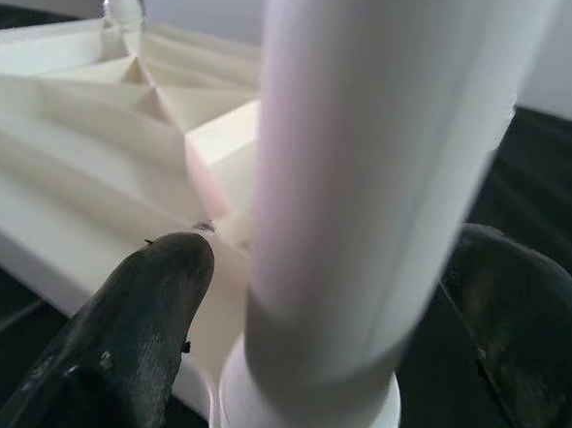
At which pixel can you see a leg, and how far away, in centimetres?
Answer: (369, 172), 5.5cm
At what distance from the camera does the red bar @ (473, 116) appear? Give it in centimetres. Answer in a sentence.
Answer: I don't see a red bar.
